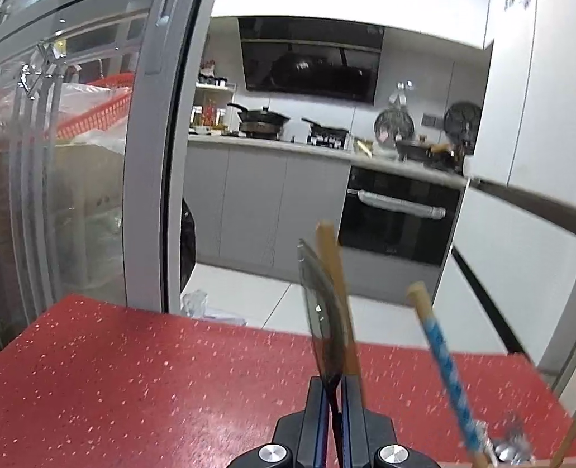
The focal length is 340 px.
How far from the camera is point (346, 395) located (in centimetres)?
9.9

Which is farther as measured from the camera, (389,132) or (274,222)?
(389,132)

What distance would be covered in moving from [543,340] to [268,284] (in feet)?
5.311

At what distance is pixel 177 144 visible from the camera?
1.526 ft

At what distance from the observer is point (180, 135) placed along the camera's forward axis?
1.525 ft

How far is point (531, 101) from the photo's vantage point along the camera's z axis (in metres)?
0.680

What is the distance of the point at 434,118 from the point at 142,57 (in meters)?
2.089

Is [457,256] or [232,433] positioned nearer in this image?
[232,433]

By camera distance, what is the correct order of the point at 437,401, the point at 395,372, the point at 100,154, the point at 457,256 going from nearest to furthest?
the point at 437,401 → the point at 395,372 → the point at 100,154 → the point at 457,256

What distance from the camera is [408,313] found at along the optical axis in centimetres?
182.5

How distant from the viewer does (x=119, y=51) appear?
44.4 cm

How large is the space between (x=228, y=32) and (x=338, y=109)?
39.72 inches

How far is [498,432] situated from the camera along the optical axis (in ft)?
0.928

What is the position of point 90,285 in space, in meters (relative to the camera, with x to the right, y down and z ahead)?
(-0.424, 0.087, 0.642)

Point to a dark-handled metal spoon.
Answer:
[322,311]

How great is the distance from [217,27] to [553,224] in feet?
7.769

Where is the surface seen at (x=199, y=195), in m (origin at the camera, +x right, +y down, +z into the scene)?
(-0.538, -0.247, 2.053)

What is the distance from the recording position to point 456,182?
164.3 cm
